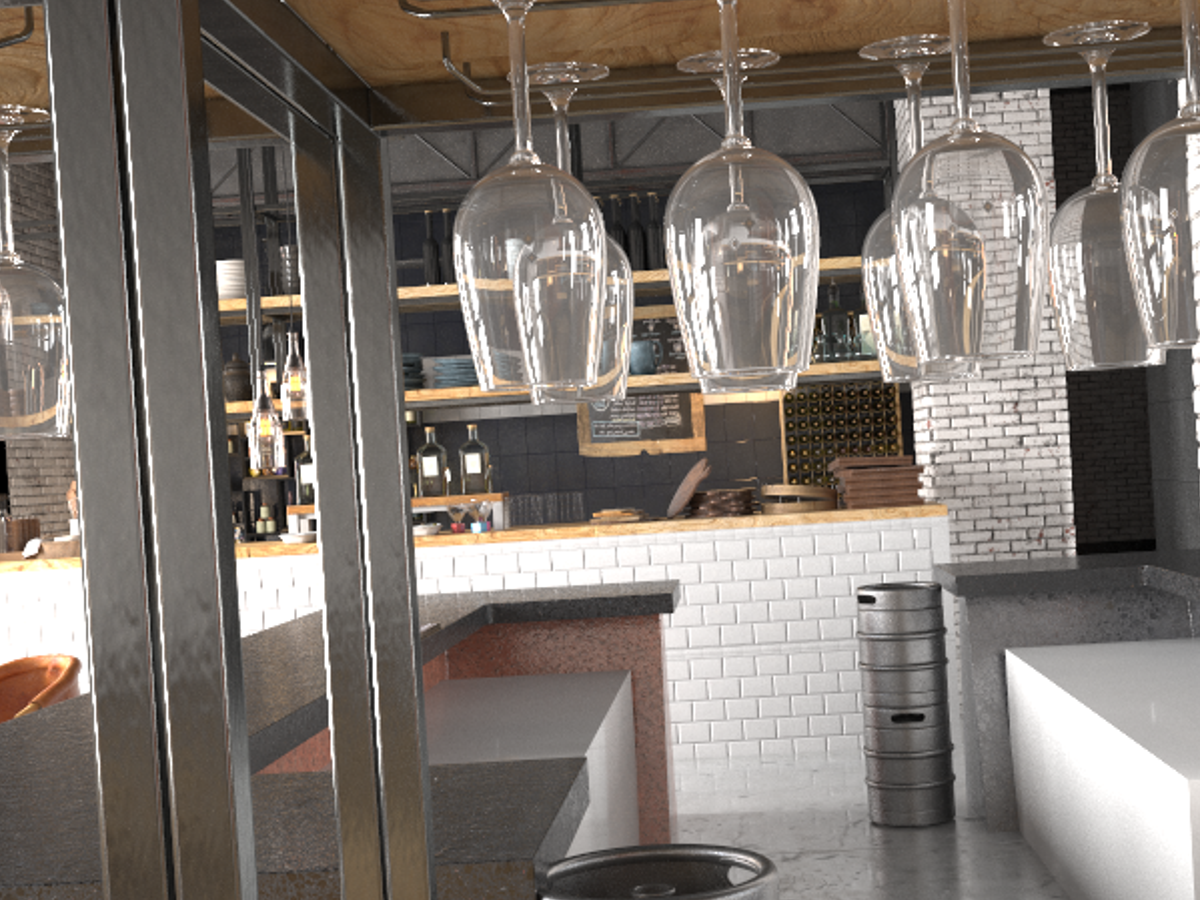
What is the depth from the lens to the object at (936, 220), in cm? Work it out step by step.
Edge pixels: (886, 40), (945, 382)
Physical size across the view ≈ 28.0 cm
Size in the image = √((945 − 886)² + (382 − 40)²) = 347 px
Focal length ≈ 1780 px
Distance = focal length × physical size ÷ size in the image = 1780 × 28.0 ÷ 347 = 143.6 cm
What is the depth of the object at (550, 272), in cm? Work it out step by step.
Edge pixels: (560, 61), (578, 402)
Physical size across the view ≈ 27.8 cm
Size in the image = √((578 − 560)² + (402 − 61)²) = 341 px
Distance = focal length × physical size ÷ size in the image = 1780 × 27.8 ÷ 341 = 145.1 cm
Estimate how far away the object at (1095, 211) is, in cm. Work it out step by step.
Edge pixels: (1095, 21), (1108, 370)
Physical size across the view ≈ 28.0 cm
Size in the image = √((1108 − 1095)² + (370 − 21)²) = 349 px
Distance = focal length × physical size ÷ size in the image = 1780 × 28.0 ÷ 349 = 142.8 cm
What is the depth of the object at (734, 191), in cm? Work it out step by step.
Edge pixels: (732, 17), (732, 392)
Physical size across the view ≈ 30.4 cm
Size in the image = 392 − 17 = 375 px
Distance = focal length × physical size ÷ size in the image = 1780 × 30.4 ÷ 375 = 144.3 cm
